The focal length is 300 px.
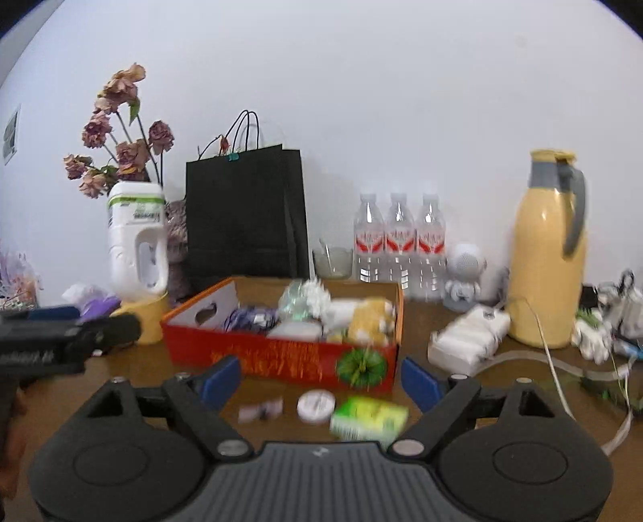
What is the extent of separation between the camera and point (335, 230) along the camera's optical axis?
652 millimetres

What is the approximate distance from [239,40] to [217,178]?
397mm

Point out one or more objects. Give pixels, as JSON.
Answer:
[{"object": "desk", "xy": [492, 424]}]

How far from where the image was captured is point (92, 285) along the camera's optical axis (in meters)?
0.46

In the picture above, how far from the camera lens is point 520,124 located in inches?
18.16

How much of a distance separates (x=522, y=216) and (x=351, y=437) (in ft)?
1.37

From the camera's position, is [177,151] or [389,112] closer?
[389,112]

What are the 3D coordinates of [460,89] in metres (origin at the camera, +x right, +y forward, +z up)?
(0.290, 0.474, 0.419)

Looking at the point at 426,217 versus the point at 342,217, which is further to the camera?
the point at 342,217

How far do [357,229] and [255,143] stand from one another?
317 millimetres

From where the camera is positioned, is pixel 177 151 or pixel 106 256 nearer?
pixel 177 151

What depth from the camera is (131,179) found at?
20.54 inches

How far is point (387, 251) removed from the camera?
1.911 ft

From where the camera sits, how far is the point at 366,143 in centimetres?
57.0

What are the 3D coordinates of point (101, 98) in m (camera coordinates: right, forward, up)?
(-0.504, 0.432, 0.437)

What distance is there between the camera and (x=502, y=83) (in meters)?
0.44

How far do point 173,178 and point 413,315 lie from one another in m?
0.70

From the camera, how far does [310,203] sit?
0.64m
